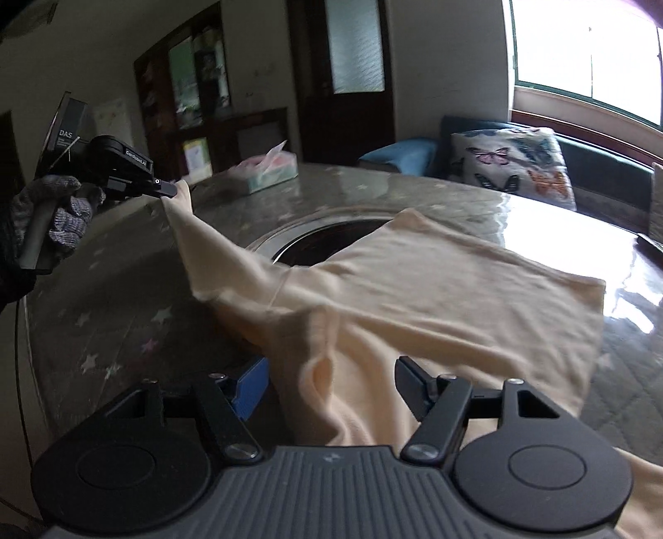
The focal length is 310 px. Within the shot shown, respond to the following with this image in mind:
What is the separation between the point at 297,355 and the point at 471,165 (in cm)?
156.0

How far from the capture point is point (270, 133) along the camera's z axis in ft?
8.800

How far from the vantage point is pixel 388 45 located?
164.9 cm

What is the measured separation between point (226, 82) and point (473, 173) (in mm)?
2810

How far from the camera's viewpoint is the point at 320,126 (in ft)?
8.647

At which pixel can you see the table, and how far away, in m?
[116, 299], 0.319 m

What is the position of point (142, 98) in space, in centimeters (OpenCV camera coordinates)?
(-308.4, -308.9, 358.9)

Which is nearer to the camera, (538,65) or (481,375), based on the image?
(481,375)

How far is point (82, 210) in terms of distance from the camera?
0.249 metres

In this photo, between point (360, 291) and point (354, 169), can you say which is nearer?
point (360, 291)

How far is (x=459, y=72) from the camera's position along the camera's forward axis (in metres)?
1.514

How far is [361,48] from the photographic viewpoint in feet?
6.939

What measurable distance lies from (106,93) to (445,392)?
5491 millimetres

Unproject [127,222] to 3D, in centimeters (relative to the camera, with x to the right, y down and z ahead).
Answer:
(-44.7, -14.5, 55.3)

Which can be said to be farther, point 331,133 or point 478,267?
point 331,133

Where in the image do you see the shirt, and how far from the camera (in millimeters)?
(414, 290), 288 millimeters

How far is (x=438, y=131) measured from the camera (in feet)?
5.997

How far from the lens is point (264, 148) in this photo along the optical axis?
111.27 inches

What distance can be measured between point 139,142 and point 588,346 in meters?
5.510
